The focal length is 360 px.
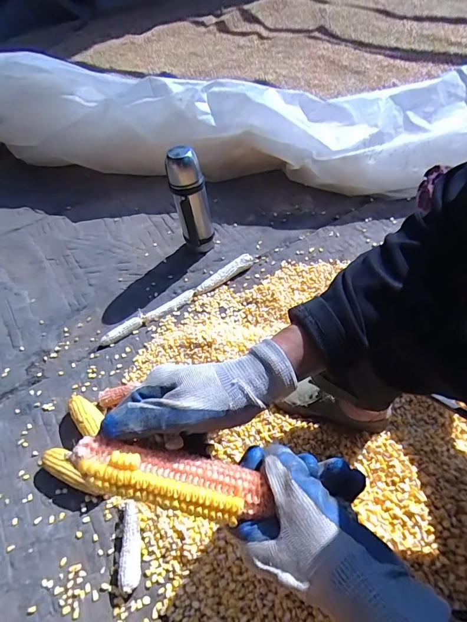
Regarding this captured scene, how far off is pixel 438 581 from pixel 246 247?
0.893m

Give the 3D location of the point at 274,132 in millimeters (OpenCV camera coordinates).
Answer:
(131, -572, 1151)

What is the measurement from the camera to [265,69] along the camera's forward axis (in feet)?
6.869

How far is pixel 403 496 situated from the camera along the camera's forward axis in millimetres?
566

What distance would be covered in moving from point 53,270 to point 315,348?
3.543ft

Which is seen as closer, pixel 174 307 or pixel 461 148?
pixel 174 307

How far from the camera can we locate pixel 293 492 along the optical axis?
0.218m

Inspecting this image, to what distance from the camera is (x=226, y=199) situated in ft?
4.196

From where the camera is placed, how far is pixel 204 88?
4.168ft

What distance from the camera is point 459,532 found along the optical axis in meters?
0.543

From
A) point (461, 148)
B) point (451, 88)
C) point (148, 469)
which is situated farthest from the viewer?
point (451, 88)

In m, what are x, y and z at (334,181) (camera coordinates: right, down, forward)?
(0.342, -0.442, 1.221)

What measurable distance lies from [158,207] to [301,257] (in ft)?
1.767

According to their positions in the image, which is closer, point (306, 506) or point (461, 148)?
point (306, 506)

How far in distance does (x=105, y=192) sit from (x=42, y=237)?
30.5 centimetres

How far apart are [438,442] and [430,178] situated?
49.2 centimetres

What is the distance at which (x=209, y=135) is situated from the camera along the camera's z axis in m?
1.261

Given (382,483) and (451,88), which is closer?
(382,483)

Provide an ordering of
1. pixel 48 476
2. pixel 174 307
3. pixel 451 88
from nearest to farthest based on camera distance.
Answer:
pixel 48 476 → pixel 174 307 → pixel 451 88

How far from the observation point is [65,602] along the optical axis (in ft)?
2.006

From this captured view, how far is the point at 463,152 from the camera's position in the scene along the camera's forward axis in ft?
3.864

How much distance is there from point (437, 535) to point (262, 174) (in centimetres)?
124.2

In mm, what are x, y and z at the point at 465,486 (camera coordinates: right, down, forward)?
(378, 286, 585)
